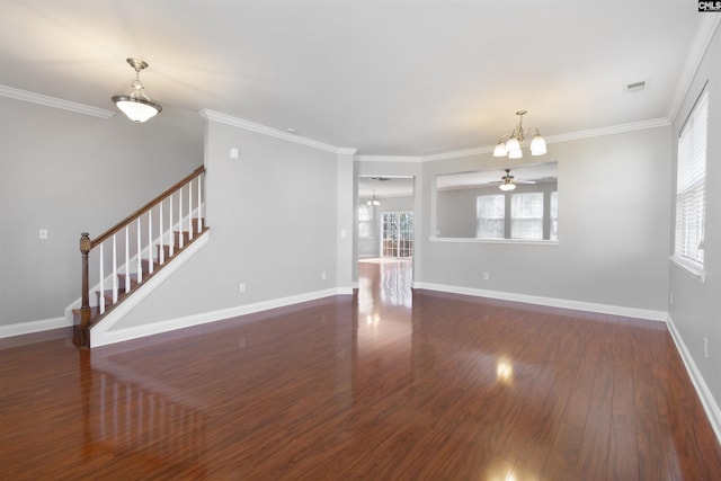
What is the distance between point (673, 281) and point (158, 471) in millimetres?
5339

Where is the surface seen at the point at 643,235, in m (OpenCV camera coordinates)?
(3.83, -0.06, 4.60)

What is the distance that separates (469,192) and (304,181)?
7259 mm

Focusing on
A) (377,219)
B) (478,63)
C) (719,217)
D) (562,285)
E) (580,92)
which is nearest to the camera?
(719,217)

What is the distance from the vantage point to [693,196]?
3.30m

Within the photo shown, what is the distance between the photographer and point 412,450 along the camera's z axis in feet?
6.06

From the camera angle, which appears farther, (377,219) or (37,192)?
(377,219)

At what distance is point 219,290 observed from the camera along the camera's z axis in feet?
14.7

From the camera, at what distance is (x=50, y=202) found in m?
4.07

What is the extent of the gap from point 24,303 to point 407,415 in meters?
4.47

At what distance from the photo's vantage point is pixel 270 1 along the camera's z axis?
2.25 m

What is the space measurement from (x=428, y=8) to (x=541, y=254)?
4379mm

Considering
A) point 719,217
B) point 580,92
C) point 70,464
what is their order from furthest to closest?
point 580,92 → point 719,217 → point 70,464

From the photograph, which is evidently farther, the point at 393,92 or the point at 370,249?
the point at 370,249

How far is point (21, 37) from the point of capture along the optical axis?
2.68m

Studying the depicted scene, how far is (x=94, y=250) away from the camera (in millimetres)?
4305

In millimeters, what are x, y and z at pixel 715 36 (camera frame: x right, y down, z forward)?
(2477, -1421, 2373)

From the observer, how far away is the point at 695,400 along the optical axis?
2412mm

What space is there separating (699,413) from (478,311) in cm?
282

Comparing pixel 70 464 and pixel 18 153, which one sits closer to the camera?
pixel 70 464

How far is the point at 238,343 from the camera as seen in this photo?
360 cm

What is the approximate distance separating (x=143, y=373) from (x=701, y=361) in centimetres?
439

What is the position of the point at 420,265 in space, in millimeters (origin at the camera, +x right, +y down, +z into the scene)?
(1220, 502, 6895)
